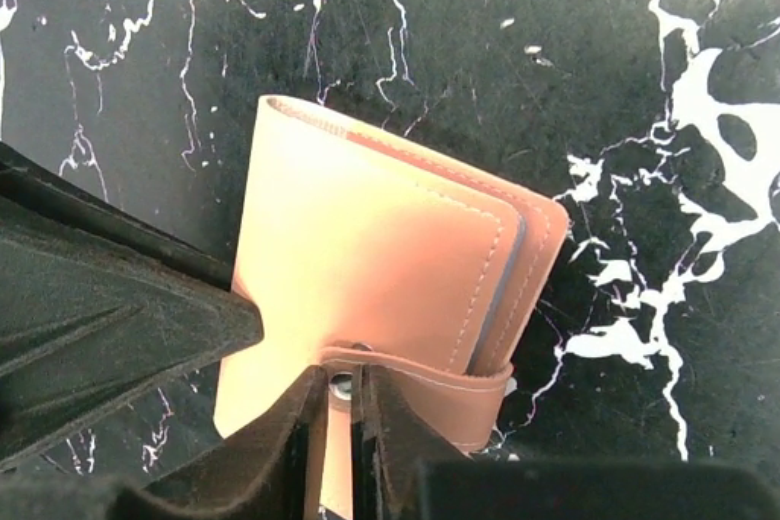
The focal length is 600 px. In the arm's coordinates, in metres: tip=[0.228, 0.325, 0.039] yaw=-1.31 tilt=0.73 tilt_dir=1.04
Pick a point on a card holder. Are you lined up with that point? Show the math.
Card holder: at (386, 253)
Going straight down, the gripper lands at: (346, 370)
Offset right in the image ≈ 0.009 m
Offset up in the image ≈ 0.032 m
Image right, in the arm's axes = (cos(yaw), sin(yaw)) = (cos(-1.31), sin(-1.31)) = (0.258, -0.966)
Image up, in the arm's axes = (-sin(yaw), cos(yaw)) = (0.966, 0.258)
Move = offset right × image right + offset up × image up = 0.009 × (0.258, -0.966) + 0.032 × (0.966, 0.258) = (0.033, 0.000) m
Target = tip + move = (0.228, 0.325) + (0.033, 0.000) = (0.261, 0.325) m
Distance to move = √(0.033² + 0.000²) = 0.033 m
Lined up (within 0.02 m)? 0.033 ≥ 0.02, so no
